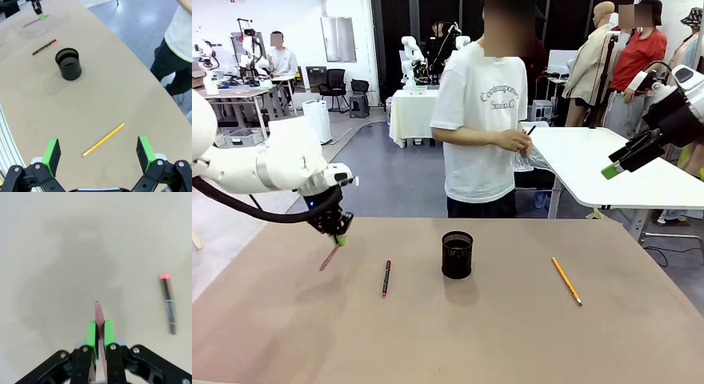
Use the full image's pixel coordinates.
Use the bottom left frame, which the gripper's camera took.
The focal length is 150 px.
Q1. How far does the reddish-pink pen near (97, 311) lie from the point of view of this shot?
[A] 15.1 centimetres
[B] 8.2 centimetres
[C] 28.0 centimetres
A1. A

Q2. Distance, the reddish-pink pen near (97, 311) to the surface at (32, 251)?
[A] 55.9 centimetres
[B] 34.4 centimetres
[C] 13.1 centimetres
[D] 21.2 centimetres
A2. C

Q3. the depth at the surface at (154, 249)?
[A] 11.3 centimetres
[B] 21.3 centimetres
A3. B

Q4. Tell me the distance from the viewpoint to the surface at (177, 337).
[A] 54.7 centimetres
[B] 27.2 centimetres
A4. B

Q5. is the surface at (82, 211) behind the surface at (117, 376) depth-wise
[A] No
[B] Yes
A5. B

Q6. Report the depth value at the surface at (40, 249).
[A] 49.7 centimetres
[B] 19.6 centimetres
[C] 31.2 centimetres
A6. B

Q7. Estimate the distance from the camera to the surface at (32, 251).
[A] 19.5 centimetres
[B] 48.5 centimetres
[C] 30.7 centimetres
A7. A

